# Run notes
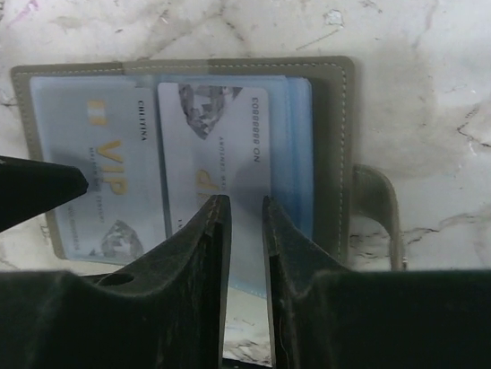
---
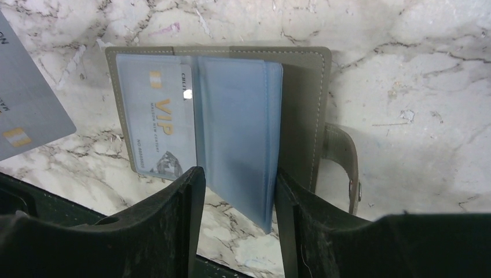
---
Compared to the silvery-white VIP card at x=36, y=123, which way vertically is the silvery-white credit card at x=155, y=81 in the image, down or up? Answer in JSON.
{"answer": "up"}

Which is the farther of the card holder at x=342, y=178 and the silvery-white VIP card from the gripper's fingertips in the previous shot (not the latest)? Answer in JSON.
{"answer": "silvery-white VIP card"}

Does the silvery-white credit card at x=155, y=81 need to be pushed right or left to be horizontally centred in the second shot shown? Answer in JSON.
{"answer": "right"}

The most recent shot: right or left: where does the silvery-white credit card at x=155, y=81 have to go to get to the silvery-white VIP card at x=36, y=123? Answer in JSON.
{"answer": "left"}

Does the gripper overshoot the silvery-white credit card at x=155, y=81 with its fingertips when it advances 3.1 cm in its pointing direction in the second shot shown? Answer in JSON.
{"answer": false}

